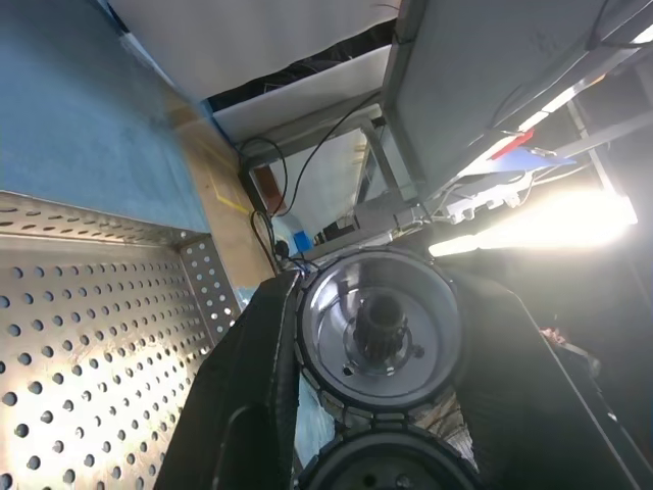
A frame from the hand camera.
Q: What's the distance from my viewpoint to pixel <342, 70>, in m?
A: 0.894 m
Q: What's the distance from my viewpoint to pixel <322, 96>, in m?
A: 0.958 m
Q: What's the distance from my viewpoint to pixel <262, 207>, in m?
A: 0.965 m
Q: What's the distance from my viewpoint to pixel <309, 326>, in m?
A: 0.078 m
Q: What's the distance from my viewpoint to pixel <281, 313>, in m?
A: 0.074 m
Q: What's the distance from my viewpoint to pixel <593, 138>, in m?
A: 1.027 m
